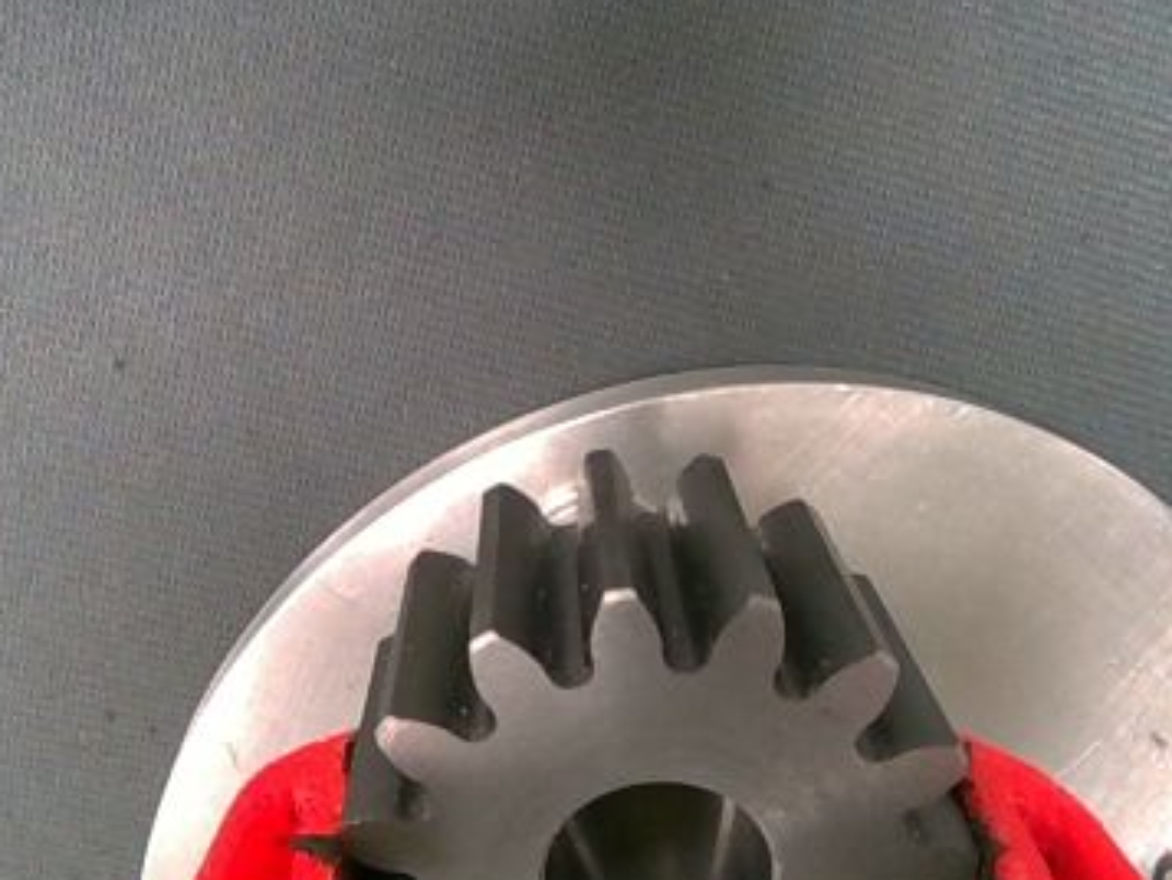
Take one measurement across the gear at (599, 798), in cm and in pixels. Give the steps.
Actual size ≈ 3.7 cm
Edges: (388, 871), (925, 686)
Size in the image = √((925 − 388)² + (871 − 686)²) = 568 px
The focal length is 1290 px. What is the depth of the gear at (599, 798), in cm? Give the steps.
Distance from the camera = focal length × actual size ÷ size in the image = 1290 × 3.7 ÷ 568 = 8.4 cm
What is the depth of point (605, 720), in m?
0.079
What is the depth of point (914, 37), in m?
0.127
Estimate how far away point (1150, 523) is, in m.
0.136
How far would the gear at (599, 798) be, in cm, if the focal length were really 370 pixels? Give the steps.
Distance from the camera = focal length × actual size ÷ size in the image = 370 × 3.7 ÷ 568 = 2.4 cm
